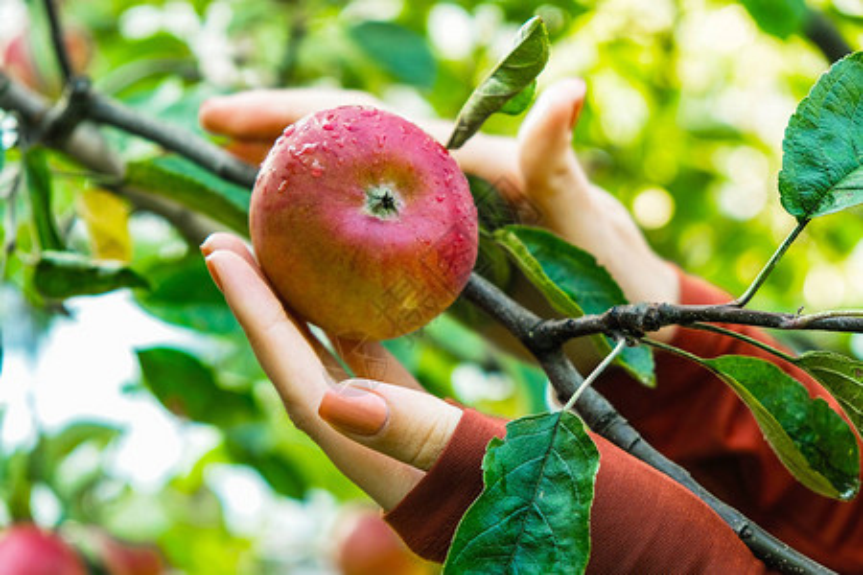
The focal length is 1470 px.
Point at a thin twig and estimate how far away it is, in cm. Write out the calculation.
Location: (743, 338)
Edge pixels: (693, 324), (793, 357)
Apparent span = sqrt((793 - 693)**2 + (357 - 324)**2) = 105 px
Physical span ~ 3.3 cm
Depth = focal length * physical span / apparent span = 1470 * 3.3 / 105 = 46.2 cm
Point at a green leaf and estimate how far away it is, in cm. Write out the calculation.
Location: (572, 284)
Edge pixels: (514, 227), (653, 384)
Apparent span = sqrt((653 - 514)**2 + (384 - 227)**2) = 210 px
Physical span ~ 7.6 cm
Depth = focal length * physical span / apparent span = 1470 * 7.6 / 210 = 53.2 cm
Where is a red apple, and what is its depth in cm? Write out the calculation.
Location: (363, 223)
Edge pixels: (292, 125), (430, 319)
Apparent span = sqrt((430 - 292)**2 + (319 - 125)**2) = 238 px
Physical span ~ 7.8 cm
Depth = focal length * physical span / apparent span = 1470 * 7.8 / 238 = 48.2 cm
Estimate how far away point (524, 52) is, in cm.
47.2
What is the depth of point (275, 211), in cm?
48.2
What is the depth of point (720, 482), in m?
0.635
